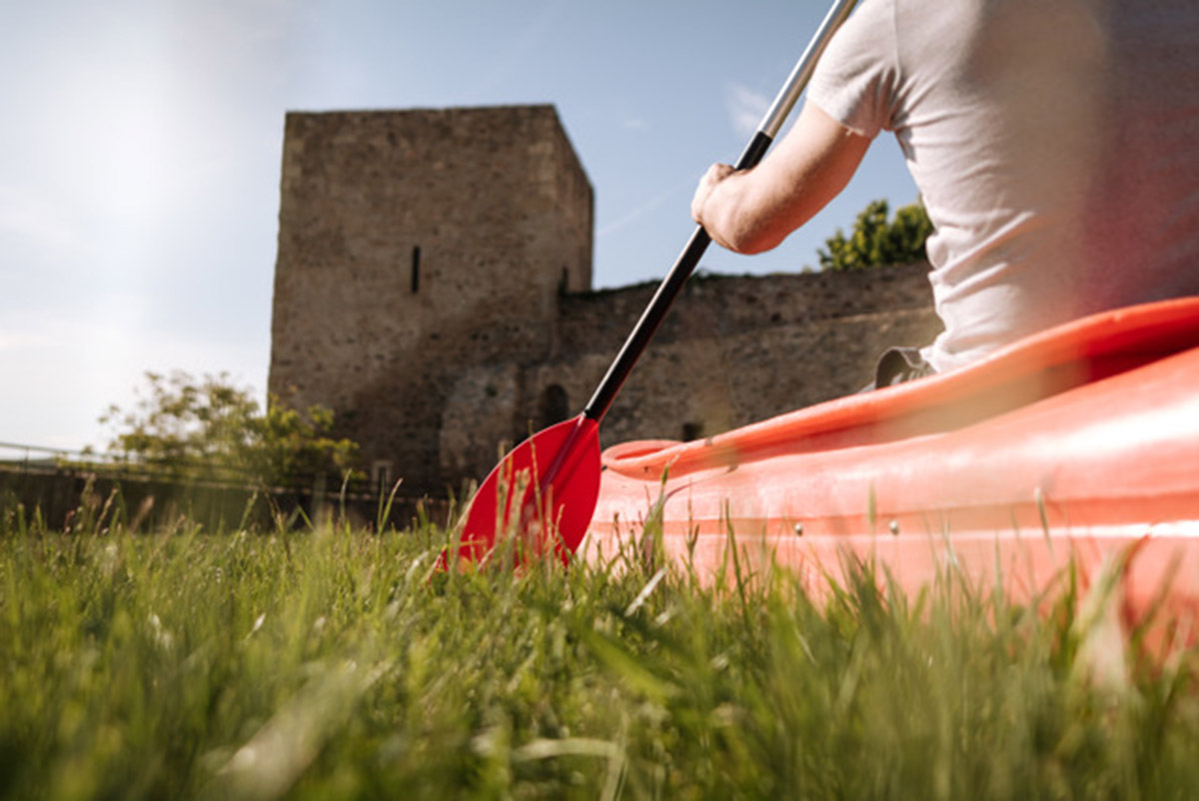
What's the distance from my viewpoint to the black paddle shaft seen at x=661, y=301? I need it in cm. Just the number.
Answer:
226.6
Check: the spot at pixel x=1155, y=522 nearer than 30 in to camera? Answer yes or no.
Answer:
No
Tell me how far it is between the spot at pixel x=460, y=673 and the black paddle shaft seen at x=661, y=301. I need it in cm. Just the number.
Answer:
126.1
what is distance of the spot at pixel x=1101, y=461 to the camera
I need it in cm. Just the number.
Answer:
122.8
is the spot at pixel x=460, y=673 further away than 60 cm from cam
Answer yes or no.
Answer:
Yes
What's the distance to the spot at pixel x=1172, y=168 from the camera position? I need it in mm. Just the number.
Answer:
1483
